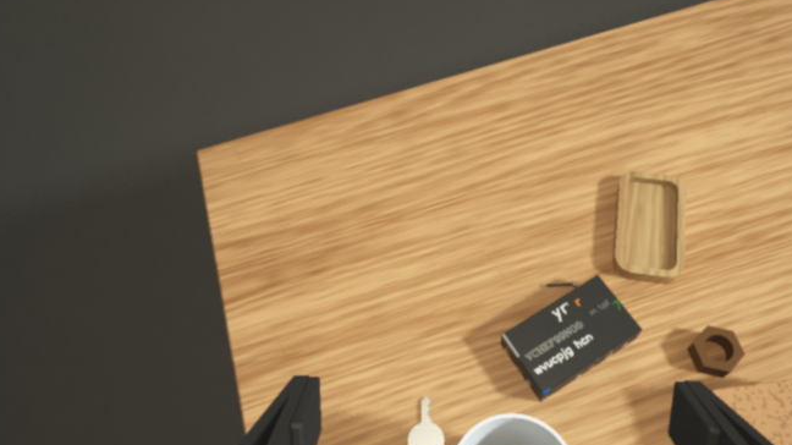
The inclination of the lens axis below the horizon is 61°.
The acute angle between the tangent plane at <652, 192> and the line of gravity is 90°.
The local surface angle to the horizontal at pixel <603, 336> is 0°.
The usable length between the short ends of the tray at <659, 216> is 8.4 cm.
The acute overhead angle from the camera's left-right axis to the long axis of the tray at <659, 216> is 78°.
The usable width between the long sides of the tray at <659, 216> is 4.2 cm.
